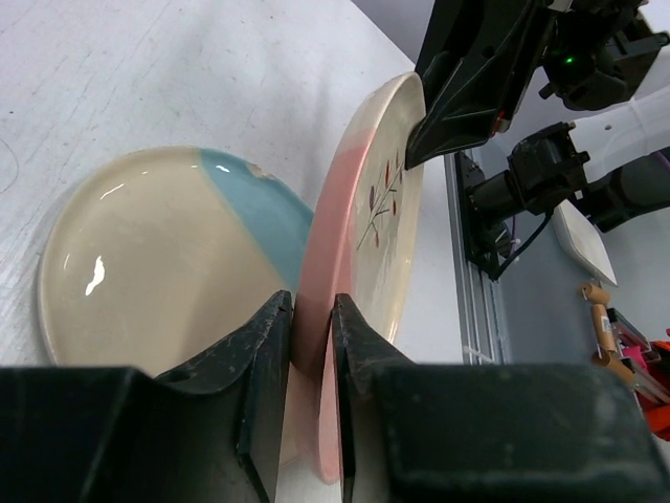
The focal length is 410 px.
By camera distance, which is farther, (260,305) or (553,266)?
(553,266)

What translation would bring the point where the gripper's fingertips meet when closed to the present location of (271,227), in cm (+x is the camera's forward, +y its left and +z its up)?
(15.8, 3.6, 3.7)

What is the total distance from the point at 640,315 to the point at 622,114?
1901 millimetres

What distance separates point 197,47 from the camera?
0.34m

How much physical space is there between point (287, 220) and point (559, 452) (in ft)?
0.98

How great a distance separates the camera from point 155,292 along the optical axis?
0.750 ft

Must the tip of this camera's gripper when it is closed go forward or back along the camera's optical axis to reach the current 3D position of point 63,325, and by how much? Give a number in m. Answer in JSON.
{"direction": "forward", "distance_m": 0.043}

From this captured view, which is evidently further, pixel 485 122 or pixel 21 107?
pixel 485 122

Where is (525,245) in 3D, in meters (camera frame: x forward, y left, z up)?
(0.525, -0.254, 0.012)

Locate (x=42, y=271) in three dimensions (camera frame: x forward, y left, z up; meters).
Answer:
(0.195, 0.137, -0.008)

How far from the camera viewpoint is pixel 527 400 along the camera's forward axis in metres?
0.03

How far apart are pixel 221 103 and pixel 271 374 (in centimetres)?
28.6

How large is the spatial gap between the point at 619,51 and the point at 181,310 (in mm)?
381

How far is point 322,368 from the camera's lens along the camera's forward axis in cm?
13.4

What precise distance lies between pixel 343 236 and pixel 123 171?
0.17 metres

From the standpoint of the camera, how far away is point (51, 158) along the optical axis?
22.6 centimetres

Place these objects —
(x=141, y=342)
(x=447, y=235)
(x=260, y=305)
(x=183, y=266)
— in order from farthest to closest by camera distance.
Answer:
(x=447, y=235)
(x=183, y=266)
(x=141, y=342)
(x=260, y=305)

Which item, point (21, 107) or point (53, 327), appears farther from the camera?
point (21, 107)

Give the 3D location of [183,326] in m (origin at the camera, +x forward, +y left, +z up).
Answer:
(0.231, 0.081, -0.040)

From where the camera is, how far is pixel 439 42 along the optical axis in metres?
0.25

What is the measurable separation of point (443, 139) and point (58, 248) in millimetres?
226

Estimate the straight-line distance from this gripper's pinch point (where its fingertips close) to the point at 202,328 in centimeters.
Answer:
11.4

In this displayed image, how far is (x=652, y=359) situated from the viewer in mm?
897

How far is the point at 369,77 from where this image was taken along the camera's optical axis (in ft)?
1.75

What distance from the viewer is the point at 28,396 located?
0.03 metres

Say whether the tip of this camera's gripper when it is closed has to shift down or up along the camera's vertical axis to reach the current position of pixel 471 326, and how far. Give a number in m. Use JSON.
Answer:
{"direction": "down", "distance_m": 0.063}

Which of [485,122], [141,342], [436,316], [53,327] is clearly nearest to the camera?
[53,327]
